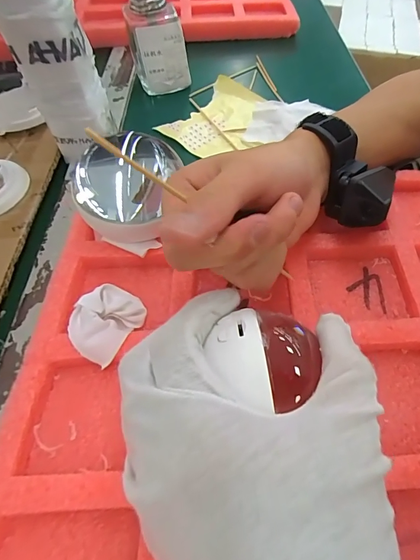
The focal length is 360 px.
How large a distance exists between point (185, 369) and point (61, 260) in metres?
0.161

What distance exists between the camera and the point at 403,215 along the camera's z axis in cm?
26.6

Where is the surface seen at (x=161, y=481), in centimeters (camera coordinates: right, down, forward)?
(-1.3, 6.1, 13.0)

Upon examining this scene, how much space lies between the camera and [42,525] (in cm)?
20.5

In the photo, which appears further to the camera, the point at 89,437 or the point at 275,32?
the point at 275,32

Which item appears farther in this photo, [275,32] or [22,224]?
[275,32]

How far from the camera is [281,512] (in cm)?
11.9

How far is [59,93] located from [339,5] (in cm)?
146.2

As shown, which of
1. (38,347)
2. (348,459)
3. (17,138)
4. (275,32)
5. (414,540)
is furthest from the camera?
(275,32)

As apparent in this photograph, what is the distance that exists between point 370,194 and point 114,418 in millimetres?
198

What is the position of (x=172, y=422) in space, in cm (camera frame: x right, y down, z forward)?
(-1.0, 4.5, 13.2)

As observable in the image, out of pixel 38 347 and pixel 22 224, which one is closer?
pixel 38 347

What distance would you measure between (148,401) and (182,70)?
385 millimetres

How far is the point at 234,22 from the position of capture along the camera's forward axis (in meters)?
0.457

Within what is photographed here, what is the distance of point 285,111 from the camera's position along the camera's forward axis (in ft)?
1.185

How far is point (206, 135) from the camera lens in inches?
14.40

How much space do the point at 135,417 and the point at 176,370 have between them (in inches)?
0.96

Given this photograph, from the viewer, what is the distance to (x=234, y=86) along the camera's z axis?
0.401m

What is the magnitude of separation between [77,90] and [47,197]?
0.098m

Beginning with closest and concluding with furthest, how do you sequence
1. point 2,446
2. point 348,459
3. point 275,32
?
point 348,459 < point 2,446 < point 275,32

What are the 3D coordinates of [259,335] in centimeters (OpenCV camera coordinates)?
(2.4, 2.1, 15.8)

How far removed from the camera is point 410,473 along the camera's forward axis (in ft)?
0.585

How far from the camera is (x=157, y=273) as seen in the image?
27.1 cm
